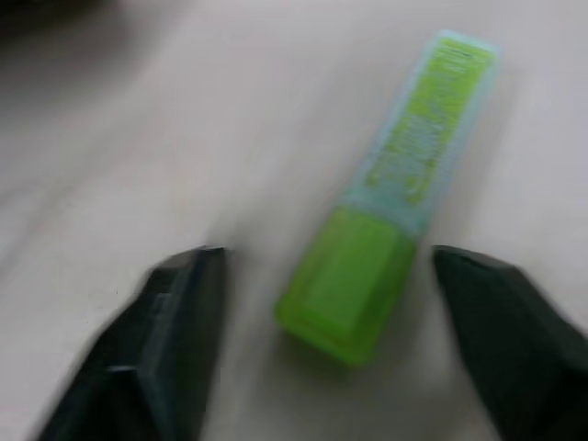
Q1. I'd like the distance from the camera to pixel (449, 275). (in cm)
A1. 8.1 cm

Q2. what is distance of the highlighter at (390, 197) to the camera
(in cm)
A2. 9.2 cm

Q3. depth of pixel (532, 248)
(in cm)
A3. 9.9 cm

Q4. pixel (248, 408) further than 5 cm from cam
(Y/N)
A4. Y

